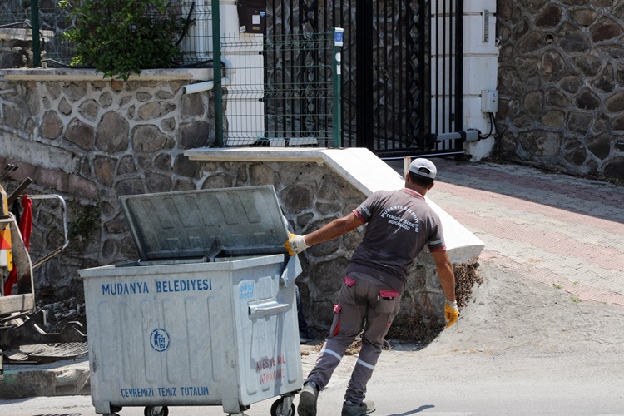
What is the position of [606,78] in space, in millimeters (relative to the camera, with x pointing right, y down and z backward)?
(3797, -1665, -23234)

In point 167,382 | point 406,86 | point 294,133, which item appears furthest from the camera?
point 406,86

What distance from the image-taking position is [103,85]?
1945cm

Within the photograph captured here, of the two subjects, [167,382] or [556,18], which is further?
[556,18]

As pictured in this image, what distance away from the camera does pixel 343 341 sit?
484 inches

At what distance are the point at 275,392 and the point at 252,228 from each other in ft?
4.21

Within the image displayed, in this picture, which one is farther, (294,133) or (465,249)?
(294,133)

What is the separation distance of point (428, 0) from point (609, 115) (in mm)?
2995

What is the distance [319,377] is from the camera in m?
11.9

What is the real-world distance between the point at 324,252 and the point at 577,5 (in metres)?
7.70

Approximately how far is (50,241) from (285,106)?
333 cm

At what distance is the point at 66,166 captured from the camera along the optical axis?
66.3ft

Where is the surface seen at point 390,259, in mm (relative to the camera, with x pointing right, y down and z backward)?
(533, 347, -12242)

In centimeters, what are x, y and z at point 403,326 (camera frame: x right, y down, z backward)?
(83, 109, -1653)

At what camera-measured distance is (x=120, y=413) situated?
13227 millimetres

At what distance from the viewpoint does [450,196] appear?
67.3 ft

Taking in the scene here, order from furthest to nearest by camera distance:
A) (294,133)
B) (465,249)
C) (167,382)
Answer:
(294,133), (465,249), (167,382)

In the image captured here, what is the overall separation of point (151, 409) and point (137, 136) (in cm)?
762

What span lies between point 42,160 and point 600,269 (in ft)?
22.4

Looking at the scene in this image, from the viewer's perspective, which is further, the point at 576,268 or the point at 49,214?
the point at 49,214

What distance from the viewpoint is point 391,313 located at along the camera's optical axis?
12281 millimetres

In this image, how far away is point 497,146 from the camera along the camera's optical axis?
25.5m

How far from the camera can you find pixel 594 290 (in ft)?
53.7
